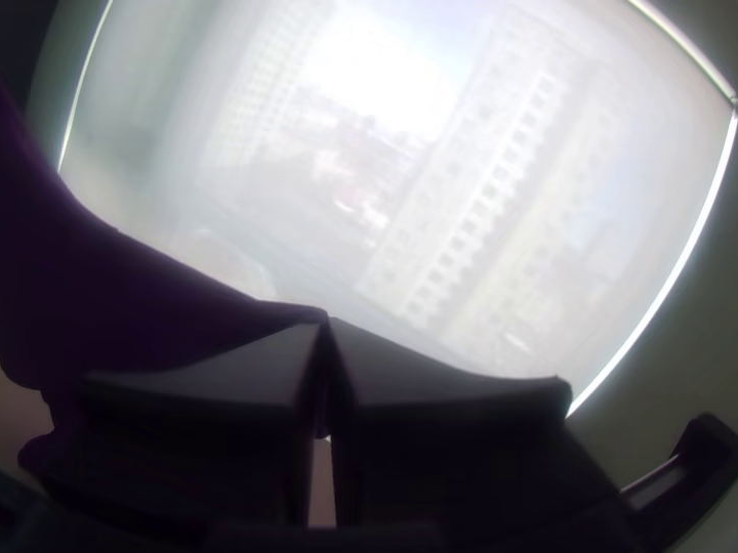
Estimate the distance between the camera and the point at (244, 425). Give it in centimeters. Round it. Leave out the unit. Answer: 4
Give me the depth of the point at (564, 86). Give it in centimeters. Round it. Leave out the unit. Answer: 57
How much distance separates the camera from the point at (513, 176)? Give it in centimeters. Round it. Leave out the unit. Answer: 66
